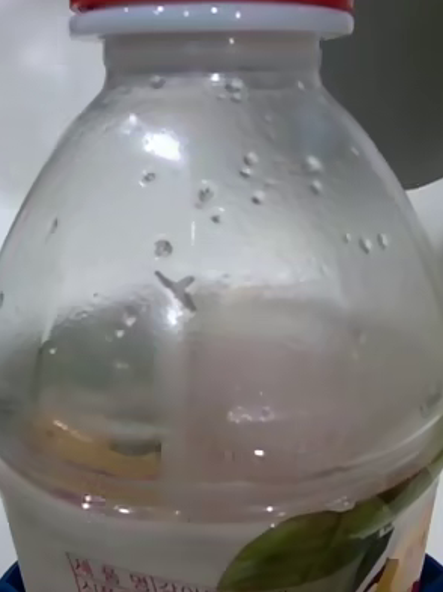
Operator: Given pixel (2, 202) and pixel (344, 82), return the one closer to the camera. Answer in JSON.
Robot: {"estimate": "pixel (344, 82)"}
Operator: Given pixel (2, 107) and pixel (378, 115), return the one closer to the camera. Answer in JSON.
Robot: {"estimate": "pixel (378, 115)"}
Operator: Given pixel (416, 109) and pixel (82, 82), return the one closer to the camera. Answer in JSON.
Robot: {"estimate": "pixel (416, 109)"}
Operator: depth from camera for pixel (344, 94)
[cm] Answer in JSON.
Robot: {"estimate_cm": 35.7}
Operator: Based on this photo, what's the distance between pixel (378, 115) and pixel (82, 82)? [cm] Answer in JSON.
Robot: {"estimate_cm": 32.2}
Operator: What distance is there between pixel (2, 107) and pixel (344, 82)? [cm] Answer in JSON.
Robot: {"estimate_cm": 37.2}
